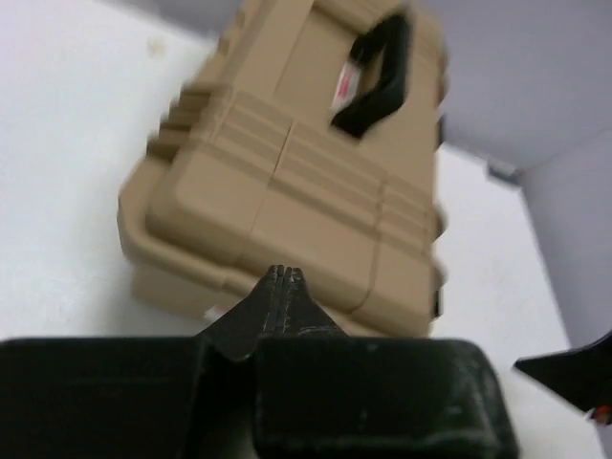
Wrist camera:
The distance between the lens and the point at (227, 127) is 10 inches.
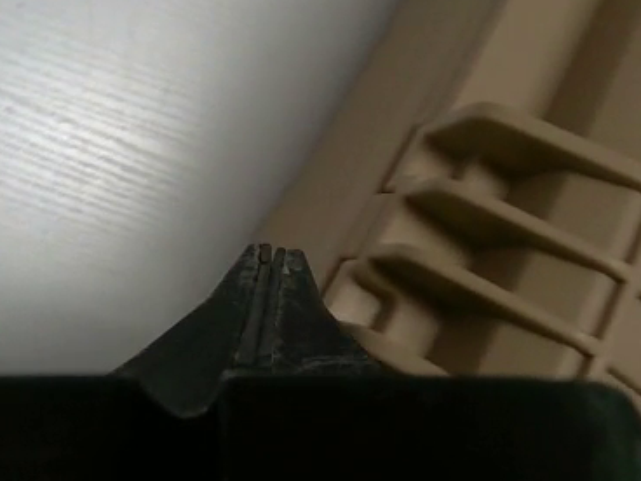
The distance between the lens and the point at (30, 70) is 11 inches.
